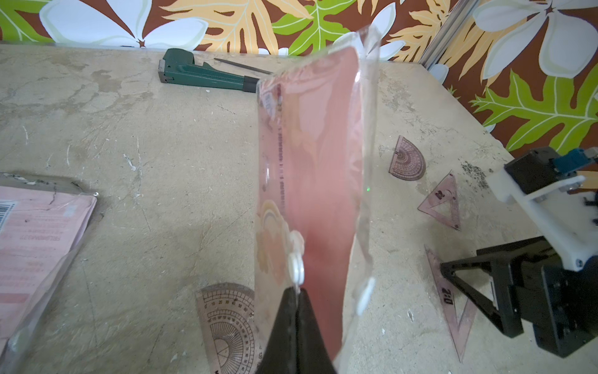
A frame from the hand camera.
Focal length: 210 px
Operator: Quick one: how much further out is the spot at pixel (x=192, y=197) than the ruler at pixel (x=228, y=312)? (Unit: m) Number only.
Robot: 0.046
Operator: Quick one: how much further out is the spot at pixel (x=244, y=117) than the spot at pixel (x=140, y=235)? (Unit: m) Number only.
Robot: 0.114
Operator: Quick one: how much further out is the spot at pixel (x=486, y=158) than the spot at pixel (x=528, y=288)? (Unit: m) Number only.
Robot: 0.250
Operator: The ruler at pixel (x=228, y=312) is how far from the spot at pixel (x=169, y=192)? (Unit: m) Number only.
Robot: 0.131
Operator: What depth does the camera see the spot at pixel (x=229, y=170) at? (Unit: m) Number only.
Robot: 0.259
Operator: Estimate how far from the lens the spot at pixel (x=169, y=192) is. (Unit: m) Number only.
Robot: 0.227
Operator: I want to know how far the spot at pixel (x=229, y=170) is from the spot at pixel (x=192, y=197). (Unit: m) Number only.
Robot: 0.052
